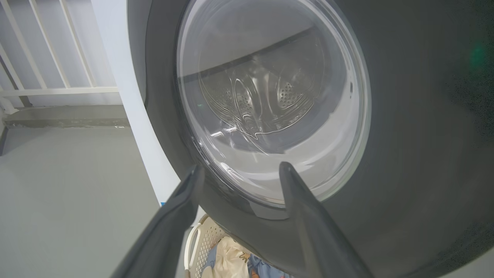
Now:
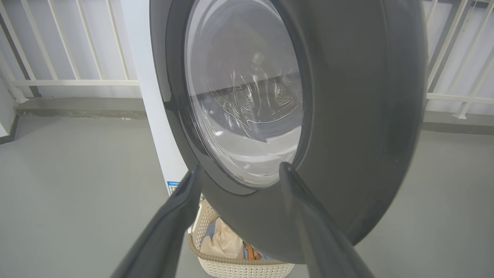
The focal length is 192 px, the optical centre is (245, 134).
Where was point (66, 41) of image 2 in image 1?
[53, 48]
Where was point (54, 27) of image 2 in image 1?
[40, 33]
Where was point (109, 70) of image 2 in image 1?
[100, 76]
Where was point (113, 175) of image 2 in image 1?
[105, 191]
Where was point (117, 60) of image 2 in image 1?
[108, 66]
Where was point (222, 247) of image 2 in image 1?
out of view
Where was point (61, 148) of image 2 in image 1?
[51, 162]
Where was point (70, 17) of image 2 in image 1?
[56, 21]
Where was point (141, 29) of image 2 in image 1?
[118, 30]
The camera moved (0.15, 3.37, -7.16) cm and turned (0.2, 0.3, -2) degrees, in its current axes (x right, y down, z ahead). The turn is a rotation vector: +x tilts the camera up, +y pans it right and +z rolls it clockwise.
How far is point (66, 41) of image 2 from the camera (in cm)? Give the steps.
Match in image 1: (53, 48)
Lens distortion: too large to triangulate
Depth ≈ 105.0 cm
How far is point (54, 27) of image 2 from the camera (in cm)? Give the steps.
Match in image 1: (40, 33)
Lens distortion: too large to triangulate
Depth ≈ 100.2 cm
